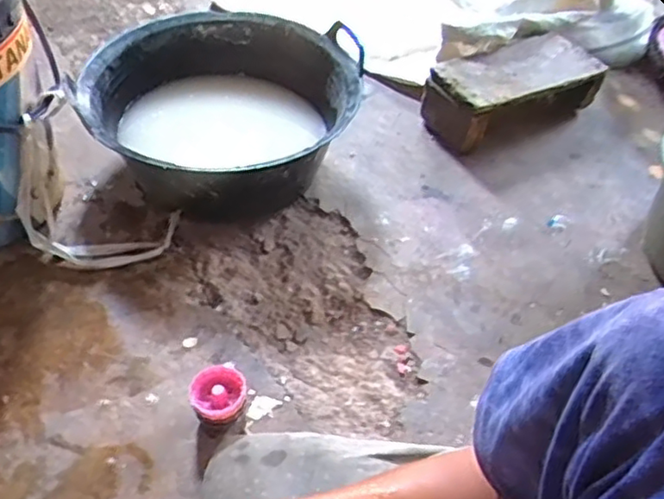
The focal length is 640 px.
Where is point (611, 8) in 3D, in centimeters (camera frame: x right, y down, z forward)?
(61.8, -53.2, 142.0)

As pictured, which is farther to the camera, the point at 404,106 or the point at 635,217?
the point at 404,106

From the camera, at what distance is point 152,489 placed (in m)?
0.722

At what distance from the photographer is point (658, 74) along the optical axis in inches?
53.72

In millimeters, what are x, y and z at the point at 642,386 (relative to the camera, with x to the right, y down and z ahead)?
(131, 57, 270)

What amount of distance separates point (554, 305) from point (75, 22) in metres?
1.188

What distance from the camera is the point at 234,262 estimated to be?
3.243ft

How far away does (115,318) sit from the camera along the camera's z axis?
877 millimetres

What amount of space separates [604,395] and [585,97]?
43.44 inches

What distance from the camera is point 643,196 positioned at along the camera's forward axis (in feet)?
3.826

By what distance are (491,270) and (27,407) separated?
0.684 meters

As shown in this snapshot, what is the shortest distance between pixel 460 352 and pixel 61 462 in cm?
52.5

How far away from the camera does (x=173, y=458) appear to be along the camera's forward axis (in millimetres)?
747

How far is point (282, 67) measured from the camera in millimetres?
1119

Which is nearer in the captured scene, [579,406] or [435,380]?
[579,406]

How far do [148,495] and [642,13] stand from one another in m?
1.457

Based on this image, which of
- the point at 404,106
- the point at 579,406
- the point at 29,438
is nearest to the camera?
the point at 579,406

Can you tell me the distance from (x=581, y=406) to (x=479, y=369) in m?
0.583

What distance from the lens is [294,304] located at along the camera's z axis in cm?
95.3

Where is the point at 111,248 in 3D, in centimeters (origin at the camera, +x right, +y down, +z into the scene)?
(-32.8, -0.2, 95.7)

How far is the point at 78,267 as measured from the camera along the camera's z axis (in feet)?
3.080

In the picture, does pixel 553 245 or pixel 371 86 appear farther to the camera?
pixel 371 86

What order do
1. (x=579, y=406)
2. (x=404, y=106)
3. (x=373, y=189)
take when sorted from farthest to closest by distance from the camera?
(x=404, y=106) > (x=373, y=189) > (x=579, y=406)
